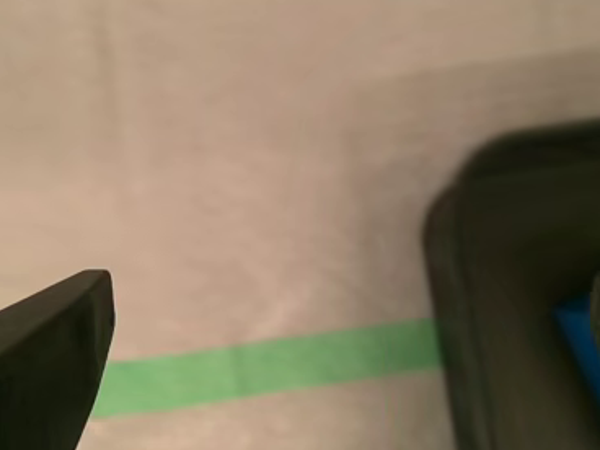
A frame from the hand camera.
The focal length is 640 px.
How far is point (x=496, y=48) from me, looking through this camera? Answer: about 254 mm
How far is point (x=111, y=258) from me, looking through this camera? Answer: about 241 mm
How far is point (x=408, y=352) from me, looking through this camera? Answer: about 244 mm
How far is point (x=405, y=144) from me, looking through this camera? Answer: about 250 mm
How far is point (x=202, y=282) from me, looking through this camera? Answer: about 242 mm
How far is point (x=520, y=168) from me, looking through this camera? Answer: about 239 mm
